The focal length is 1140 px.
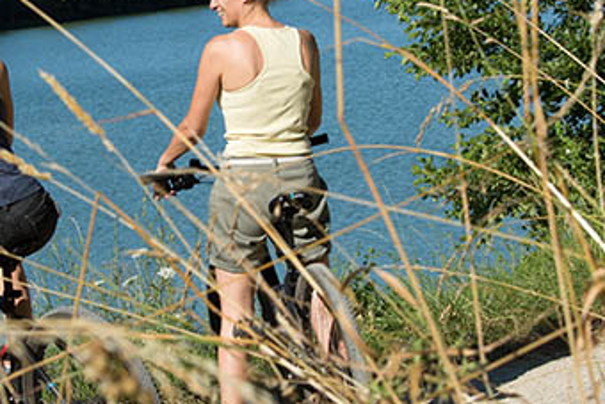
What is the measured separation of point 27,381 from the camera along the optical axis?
3.95 meters

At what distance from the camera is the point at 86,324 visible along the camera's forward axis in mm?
1081

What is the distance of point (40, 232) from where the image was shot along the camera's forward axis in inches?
158

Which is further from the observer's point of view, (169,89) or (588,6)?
(169,89)

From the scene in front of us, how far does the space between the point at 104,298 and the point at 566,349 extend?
2171 millimetres

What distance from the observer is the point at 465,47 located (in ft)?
29.8

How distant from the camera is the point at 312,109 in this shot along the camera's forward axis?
14.3 ft

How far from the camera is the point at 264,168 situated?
4.21 m

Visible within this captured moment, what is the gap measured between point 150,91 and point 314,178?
27912 mm

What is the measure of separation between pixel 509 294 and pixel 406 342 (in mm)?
778

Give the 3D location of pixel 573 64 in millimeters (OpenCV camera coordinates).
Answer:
(1964, -996, 8300)

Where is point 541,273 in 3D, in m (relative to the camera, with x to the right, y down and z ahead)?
(1.16, 0.34, 5.59)

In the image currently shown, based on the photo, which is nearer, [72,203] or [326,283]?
[326,283]

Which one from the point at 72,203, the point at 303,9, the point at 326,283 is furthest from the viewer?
the point at 303,9

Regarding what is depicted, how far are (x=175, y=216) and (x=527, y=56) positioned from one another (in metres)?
6.97

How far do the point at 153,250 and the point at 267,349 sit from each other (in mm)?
245

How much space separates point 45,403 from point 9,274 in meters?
0.48

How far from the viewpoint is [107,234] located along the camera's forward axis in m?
9.07

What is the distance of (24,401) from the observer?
3.93 m

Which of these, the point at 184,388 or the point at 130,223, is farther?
the point at 184,388

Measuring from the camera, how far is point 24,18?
7078 cm

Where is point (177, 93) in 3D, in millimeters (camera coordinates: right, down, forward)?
(-3449, -2979, 31044)

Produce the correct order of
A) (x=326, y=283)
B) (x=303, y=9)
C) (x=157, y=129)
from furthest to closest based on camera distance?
1. (x=303, y=9)
2. (x=157, y=129)
3. (x=326, y=283)
